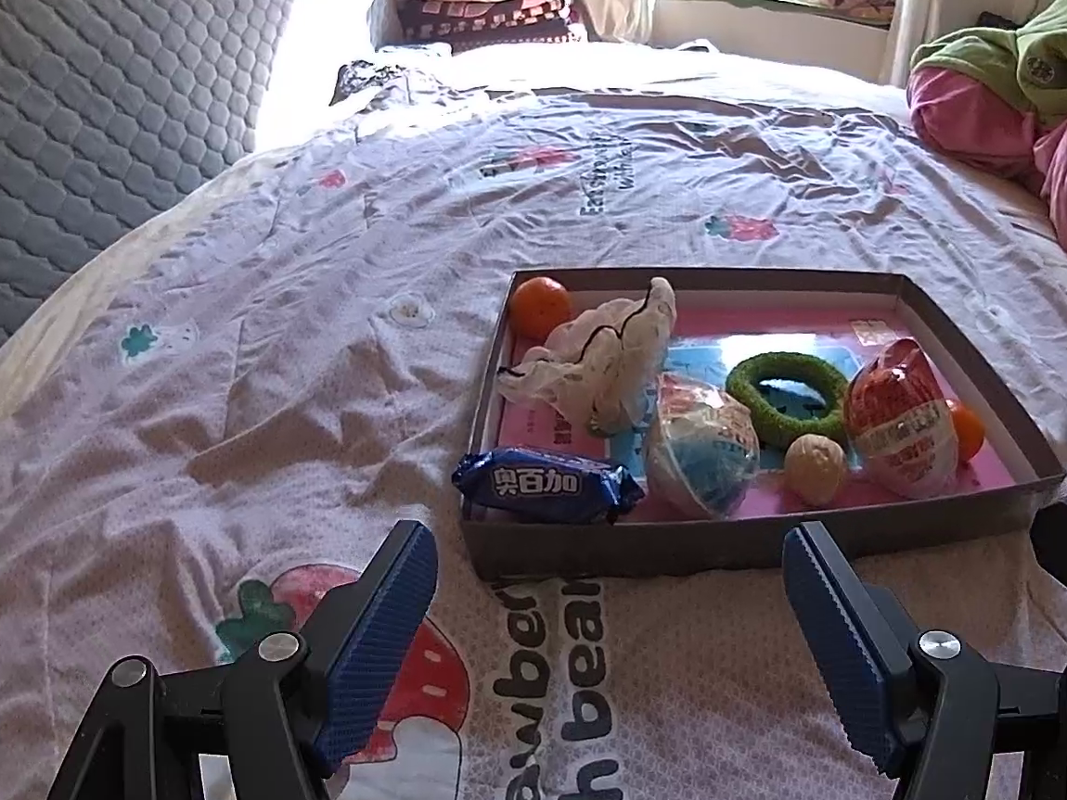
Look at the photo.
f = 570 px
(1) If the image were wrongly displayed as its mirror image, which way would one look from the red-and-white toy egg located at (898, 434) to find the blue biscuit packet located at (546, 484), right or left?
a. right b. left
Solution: a.
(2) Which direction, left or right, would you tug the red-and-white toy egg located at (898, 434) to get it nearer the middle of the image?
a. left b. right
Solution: a.
